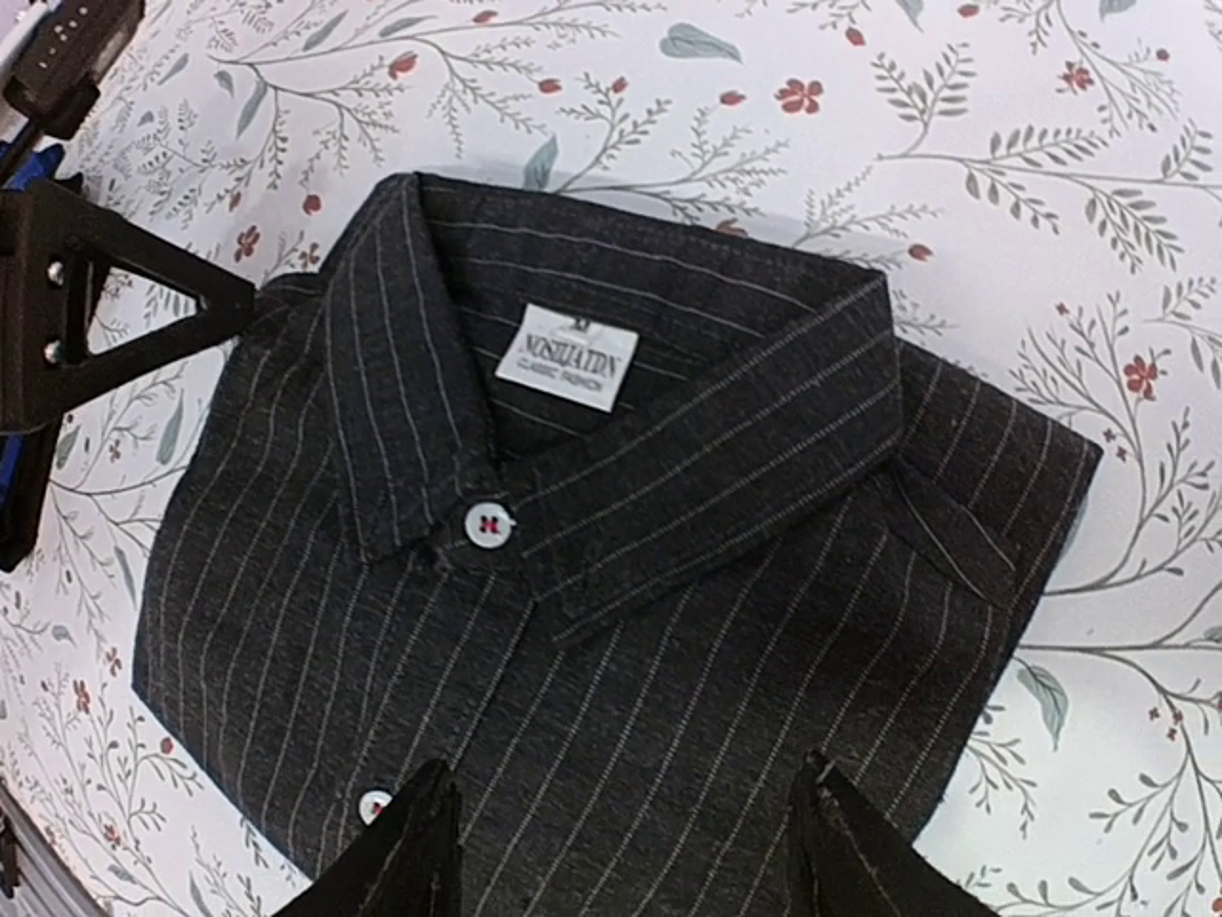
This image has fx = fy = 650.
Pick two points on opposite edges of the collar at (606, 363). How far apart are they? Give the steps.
Real size ≈ 10.5 cm
Edge pixels: (551, 611), (639, 217)
Size in pixels = √((639 − 551)² + (611 − 217)²) = 404 px
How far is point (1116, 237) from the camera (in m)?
0.156
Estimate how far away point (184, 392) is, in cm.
24.6
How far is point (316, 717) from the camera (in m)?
0.155
